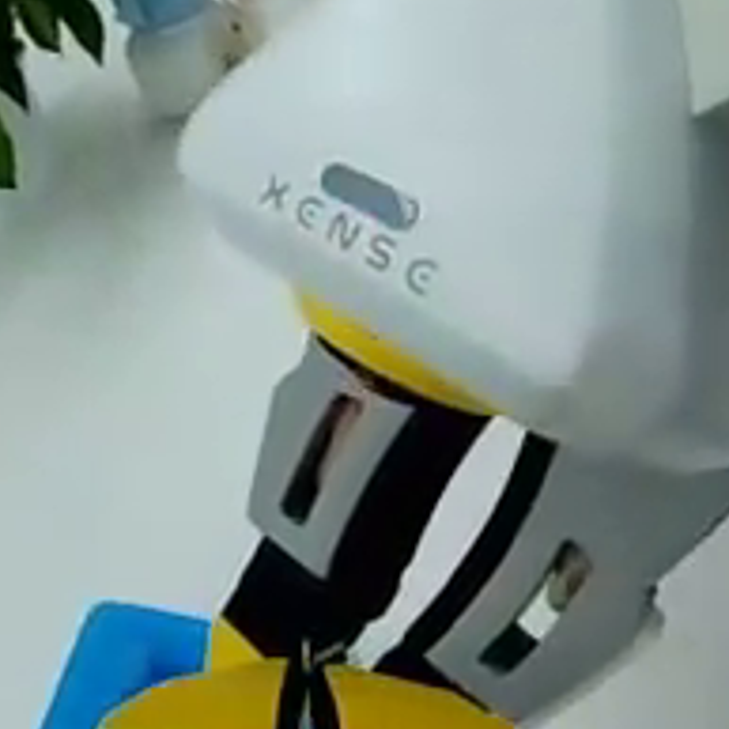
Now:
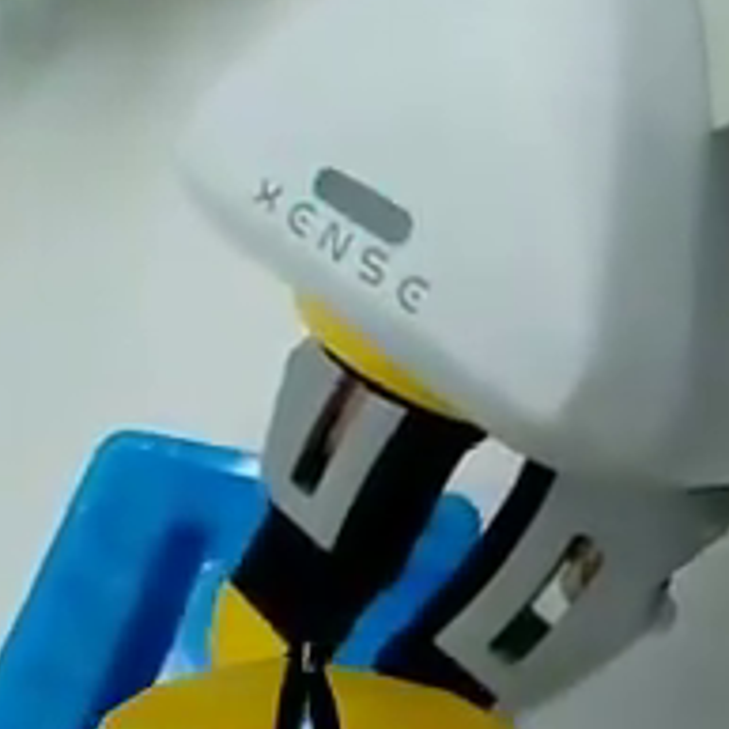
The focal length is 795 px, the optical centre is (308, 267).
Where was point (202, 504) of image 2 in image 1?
[173, 654]
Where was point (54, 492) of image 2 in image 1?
[63, 641]
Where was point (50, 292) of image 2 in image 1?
[52, 475]
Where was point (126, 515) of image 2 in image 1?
[108, 663]
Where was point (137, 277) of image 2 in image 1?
[120, 460]
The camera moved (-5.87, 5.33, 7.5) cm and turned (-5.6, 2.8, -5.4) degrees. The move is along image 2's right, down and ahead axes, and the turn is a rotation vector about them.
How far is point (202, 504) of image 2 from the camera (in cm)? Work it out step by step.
In image 1: (173, 654)
Lens distortion: too large to triangulate
Depth by eye ≈ 26.0 cm
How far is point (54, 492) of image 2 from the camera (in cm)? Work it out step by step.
In image 1: (63, 641)
Lens distortion: too large to triangulate
Depth by eye ≈ 29.9 cm
